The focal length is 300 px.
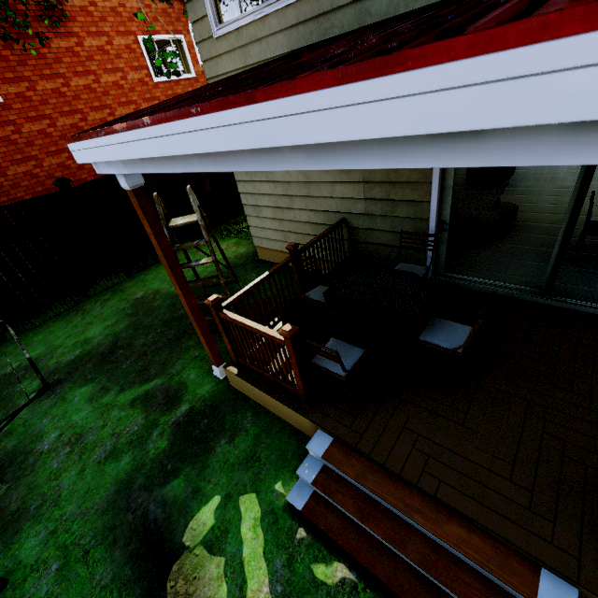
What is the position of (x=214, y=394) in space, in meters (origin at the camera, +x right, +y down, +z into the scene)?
(-1.16, 1.31, 4.09)

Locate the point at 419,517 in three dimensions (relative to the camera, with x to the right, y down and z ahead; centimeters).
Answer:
(92, 168, 230)

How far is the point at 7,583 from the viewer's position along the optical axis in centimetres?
271

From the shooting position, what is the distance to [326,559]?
8.05ft

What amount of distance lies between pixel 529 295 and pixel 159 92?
14419 mm

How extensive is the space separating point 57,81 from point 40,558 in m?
12.9

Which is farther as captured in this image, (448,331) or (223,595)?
(448,331)

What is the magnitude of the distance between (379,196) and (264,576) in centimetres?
456

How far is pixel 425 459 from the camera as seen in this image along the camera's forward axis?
8.49 ft

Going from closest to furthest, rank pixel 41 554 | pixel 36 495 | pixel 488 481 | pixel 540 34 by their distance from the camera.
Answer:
pixel 540 34
pixel 488 481
pixel 41 554
pixel 36 495

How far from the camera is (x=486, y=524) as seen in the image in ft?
7.08

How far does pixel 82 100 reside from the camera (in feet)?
33.7

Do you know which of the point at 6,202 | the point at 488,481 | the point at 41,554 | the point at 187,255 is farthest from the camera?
the point at 6,202

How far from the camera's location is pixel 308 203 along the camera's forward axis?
213 inches

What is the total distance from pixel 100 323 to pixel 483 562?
6.90 m

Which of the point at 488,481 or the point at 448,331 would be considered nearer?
the point at 488,481

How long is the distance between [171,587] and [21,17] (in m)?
14.3

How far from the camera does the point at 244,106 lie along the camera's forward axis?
47.3 inches

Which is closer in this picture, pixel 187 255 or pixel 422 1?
pixel 422 1

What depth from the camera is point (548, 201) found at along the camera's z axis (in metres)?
6.21

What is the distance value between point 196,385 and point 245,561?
2.25 meters

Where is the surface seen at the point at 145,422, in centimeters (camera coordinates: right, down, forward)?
(-201, 162, 392)

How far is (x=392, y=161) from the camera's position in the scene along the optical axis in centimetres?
105
